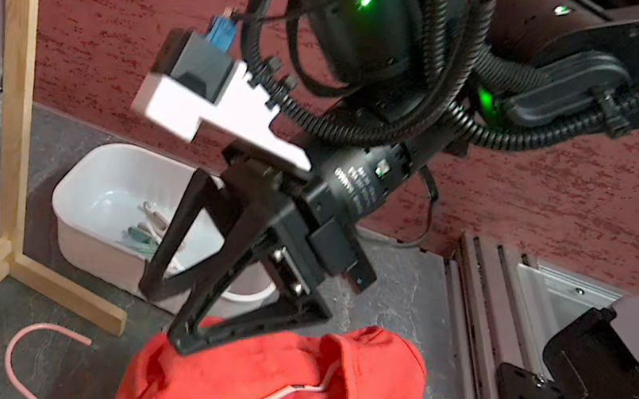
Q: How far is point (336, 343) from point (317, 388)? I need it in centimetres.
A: 3 cm
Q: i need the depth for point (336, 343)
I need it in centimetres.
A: 40 cm
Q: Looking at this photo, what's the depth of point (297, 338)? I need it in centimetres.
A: 42 cm
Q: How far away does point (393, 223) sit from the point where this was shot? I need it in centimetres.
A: 85 cm
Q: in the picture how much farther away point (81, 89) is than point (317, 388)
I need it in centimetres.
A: 41 cm
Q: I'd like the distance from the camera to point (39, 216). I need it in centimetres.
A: 56 cm
